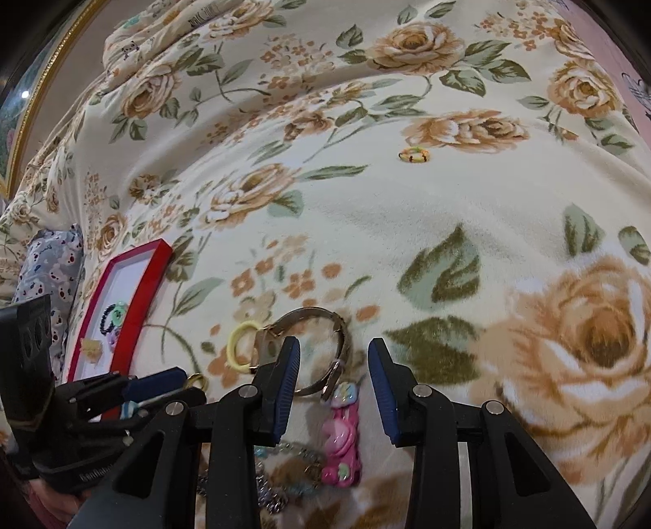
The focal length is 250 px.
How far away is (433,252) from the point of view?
153 mm

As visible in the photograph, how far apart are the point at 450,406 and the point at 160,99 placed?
0.673m

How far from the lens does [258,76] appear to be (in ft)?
1.175

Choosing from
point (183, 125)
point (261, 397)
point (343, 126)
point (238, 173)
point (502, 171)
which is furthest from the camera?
point (183, 125)

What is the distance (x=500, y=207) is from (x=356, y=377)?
6.14 inches

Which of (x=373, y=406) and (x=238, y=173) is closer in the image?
(x=373, y=406)

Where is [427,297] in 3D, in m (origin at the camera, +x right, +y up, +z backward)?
(0.057, -0.011, -0.139)

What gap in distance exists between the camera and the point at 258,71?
0.353 metres

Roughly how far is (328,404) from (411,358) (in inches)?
2.02

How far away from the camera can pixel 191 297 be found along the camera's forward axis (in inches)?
9.18

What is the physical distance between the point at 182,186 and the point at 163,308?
0.309 m

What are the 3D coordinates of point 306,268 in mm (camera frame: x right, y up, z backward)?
(-18, 8, -189)

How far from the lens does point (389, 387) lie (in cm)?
8.0

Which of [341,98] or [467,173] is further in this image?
[341,98]

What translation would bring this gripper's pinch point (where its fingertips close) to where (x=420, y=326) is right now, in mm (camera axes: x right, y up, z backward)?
(49, 10, -1)

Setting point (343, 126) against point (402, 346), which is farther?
point (343, 126)

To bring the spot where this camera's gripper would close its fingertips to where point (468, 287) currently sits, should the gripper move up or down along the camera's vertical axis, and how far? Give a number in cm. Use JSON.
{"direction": "up", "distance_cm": 3.1}

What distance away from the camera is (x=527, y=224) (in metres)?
0.133

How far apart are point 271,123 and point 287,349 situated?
43.4cm

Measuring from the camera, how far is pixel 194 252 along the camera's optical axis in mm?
278

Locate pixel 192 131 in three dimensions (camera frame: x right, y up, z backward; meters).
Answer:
(-0.295, 0.315, -0.408)

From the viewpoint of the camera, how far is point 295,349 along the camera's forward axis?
0.356 feet

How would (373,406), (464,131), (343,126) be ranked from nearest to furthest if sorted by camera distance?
(373,406)
(464,131)
(343,126)

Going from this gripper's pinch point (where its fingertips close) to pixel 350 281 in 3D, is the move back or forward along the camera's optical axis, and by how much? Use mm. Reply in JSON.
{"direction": "forward", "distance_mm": 38}

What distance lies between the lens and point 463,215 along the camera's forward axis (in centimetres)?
15.8

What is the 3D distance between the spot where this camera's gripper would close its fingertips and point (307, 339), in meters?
0.030

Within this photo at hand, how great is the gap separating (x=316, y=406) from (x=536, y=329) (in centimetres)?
13.0
